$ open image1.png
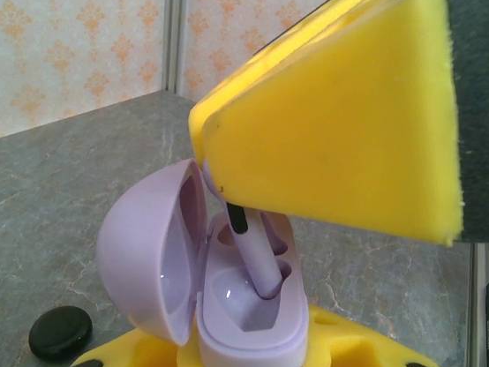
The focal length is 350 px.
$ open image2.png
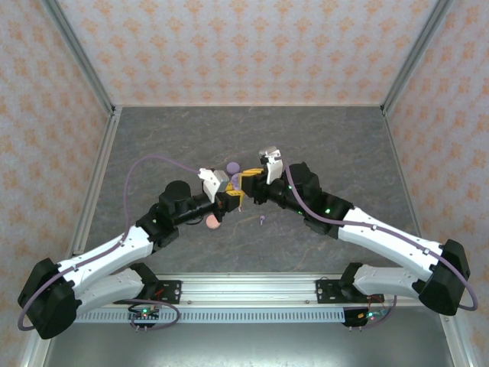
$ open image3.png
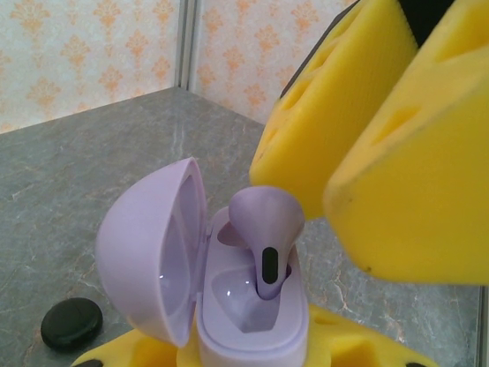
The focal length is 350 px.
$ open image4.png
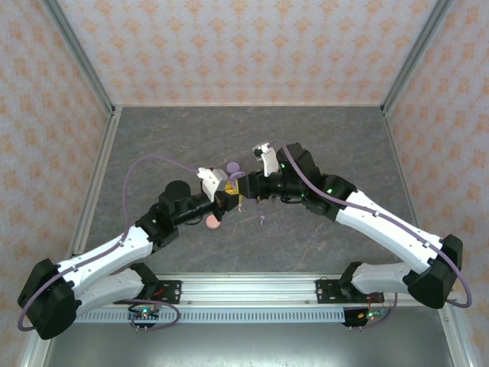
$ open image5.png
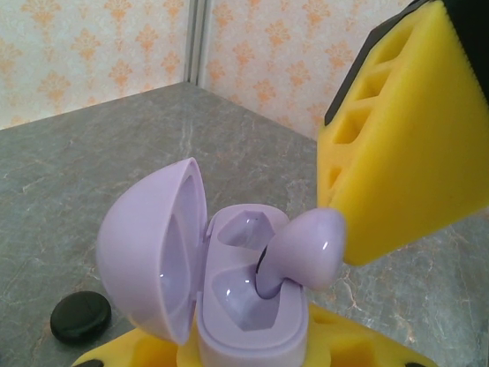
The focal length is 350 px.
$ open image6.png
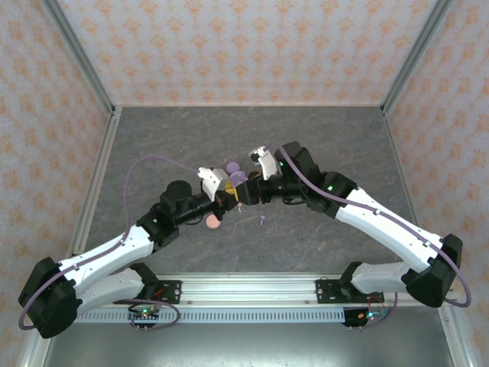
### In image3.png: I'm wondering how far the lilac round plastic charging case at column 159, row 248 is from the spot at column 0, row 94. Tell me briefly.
Around 633 mm, point to point.

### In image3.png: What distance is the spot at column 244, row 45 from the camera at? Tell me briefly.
Close to 766 mm.

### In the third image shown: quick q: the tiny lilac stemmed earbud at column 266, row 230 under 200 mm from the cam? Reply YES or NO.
YES

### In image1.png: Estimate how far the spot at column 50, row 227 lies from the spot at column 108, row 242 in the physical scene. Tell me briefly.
Somewhere around 417 mm.

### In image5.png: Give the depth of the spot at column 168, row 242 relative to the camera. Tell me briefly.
Maybe 66 mm.

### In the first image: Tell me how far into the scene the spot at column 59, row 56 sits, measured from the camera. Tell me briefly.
615 mm.

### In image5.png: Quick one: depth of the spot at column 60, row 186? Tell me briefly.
Depth: 456 mm.

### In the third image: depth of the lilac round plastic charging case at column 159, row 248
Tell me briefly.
It's about 53 mm away.

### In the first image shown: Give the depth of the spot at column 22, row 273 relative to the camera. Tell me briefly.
Around 356 mm.

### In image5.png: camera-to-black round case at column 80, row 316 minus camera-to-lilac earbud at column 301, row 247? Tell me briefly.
By about 237 mm.

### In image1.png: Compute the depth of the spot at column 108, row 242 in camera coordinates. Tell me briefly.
Close to 58 mm.

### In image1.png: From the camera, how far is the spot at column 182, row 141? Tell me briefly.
It's about 645 mm away.

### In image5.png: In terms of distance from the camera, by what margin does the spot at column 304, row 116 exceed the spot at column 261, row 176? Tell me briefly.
197 mm more distance.

